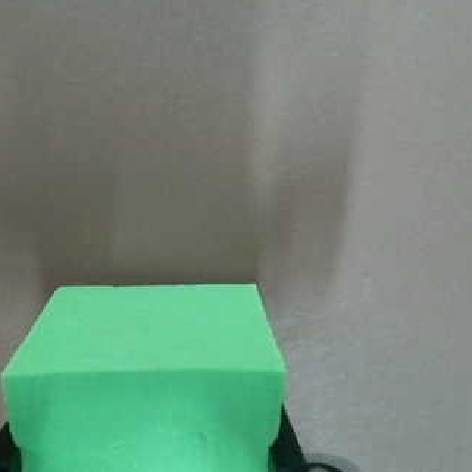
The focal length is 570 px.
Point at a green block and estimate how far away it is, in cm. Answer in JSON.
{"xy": [146, 390], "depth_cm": 12.1}
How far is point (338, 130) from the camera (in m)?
0.172
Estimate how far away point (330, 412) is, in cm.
19.0
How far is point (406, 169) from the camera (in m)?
0.174
